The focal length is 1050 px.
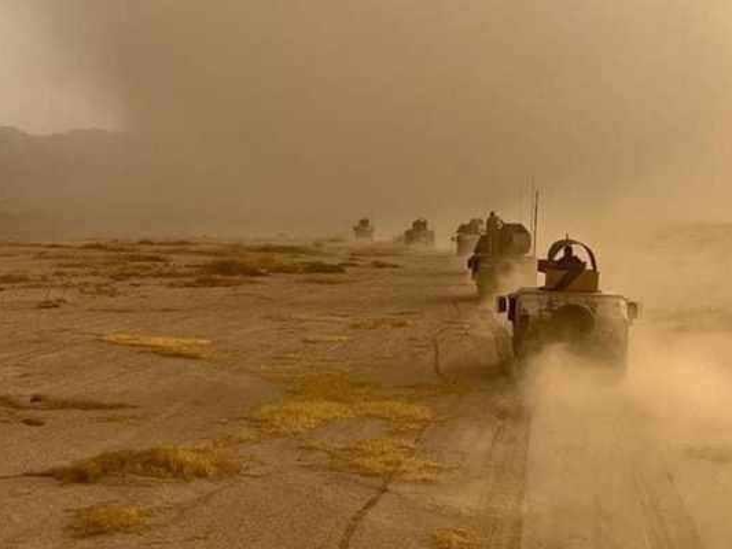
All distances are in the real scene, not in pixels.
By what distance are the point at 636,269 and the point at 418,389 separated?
1359 inches

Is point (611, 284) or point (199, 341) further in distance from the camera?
point (611, 284)

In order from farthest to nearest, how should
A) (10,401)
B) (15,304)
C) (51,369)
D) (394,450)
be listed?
(15,304)
(51,369)
(10,401)
(394,450)

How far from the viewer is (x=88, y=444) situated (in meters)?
13.2

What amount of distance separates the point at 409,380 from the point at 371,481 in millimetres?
7309

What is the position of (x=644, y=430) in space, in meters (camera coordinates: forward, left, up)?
(14.67, -3.86, -2.16)

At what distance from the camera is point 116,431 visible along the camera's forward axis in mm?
13987

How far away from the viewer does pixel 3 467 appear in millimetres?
11926

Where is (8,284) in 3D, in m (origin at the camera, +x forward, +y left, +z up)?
(39.07, 13.31, -0.38)

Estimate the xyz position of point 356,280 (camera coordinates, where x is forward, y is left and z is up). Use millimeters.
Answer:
(45687, 418, -268)

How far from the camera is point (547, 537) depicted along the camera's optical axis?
32.0ft

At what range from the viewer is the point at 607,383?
1783cm

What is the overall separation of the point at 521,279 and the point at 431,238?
42845 millimetres

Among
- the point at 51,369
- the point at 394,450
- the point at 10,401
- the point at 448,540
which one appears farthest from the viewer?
the point at 51,369

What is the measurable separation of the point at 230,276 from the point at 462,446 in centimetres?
3296

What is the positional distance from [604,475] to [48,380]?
33.6ft

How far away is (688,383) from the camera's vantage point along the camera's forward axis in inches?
730

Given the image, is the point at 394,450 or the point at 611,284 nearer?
the point at 394,450

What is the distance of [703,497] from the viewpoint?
36.8 ft

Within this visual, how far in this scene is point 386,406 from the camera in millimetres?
15960

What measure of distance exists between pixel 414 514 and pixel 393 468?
1.85 m

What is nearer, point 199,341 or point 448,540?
point 448,540

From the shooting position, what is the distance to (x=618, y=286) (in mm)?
40350
